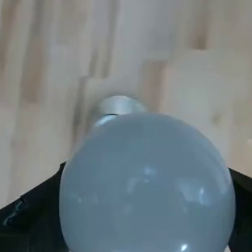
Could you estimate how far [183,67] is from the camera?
1.209 ft

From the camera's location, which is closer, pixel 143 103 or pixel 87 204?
pixel 87 204

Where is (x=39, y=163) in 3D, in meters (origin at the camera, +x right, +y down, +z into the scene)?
(-0.130, 0.056, 0.389)

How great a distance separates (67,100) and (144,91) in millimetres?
114

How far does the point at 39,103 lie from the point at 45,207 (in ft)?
1.12

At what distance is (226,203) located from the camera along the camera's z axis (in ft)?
0.27

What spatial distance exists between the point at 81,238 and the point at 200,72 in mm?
328

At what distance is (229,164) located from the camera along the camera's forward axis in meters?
0.36

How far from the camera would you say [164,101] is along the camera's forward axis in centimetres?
37.1

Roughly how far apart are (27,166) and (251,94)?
1.104 ft

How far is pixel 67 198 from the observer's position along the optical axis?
8.4 cm

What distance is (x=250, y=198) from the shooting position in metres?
0.08

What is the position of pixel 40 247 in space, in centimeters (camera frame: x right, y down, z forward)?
(-2.2, 3.1, 6.6)

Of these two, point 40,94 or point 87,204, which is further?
point 40,94

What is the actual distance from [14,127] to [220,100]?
0.993 feet

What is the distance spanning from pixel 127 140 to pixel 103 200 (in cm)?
2.0

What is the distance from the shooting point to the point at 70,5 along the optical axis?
1.269 feet

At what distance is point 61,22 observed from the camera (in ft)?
1.27

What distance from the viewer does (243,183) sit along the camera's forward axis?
0.09 meters

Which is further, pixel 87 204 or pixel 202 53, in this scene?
pixel 202 53

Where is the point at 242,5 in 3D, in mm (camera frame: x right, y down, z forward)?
(159, -165, 362)
